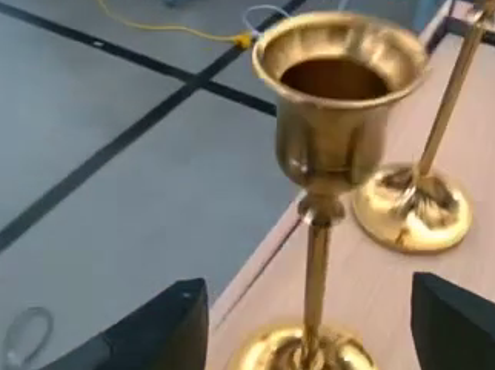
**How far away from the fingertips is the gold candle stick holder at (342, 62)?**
roughly 5.4 cm

